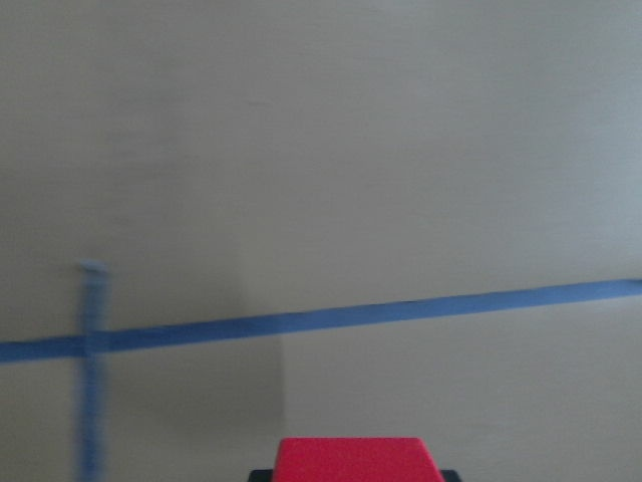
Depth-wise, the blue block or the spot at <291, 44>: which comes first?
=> Can't see any blue block.
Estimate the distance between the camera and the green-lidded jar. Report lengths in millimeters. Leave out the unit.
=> Green-lidded jar not visible.
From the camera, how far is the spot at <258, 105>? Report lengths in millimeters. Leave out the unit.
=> 234
